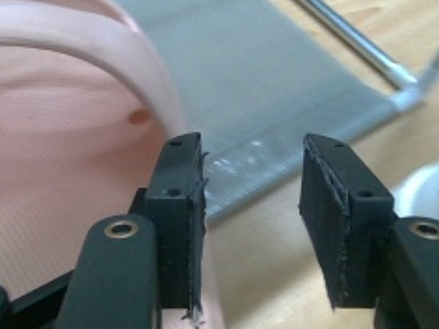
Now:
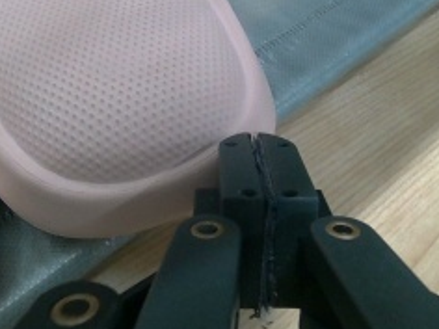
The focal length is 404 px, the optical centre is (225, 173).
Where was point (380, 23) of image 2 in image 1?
[292, 157]
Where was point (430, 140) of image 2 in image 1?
hidden
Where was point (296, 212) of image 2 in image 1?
on the gripper
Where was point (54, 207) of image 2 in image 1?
out of view
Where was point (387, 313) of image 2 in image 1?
on the gripper
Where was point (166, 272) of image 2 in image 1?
on the gripper
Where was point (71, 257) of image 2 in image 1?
out of view
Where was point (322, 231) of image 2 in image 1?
on the gripper
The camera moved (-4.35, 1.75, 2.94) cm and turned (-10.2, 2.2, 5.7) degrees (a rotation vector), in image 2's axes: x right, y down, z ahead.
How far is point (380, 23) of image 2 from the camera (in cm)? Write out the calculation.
Match in image 1: (292, 157)
Lens distortion: small
Without the rotation = (292, 157) rotated by (10.2, -2.2, -5.7) degrees = (272, 78)
Disparity in x = 272 − 380 = -108 px
Pixels from centre = 272 − 225 = 47 px
Depth = (focal length × move right − pixels from centre × move ahead) ÷ disparity = (404 × (-4.35) − 47 × 2.94) ÷ (-108) = (-1757.4 − 138.18) ÷ (-108) = -1895.58 ÷ (-108) = 17.6 cm
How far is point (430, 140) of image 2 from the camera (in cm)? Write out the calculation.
Match in image 1: hidden, so can't triangulate
Depth by eye ≈ 15.7 cm
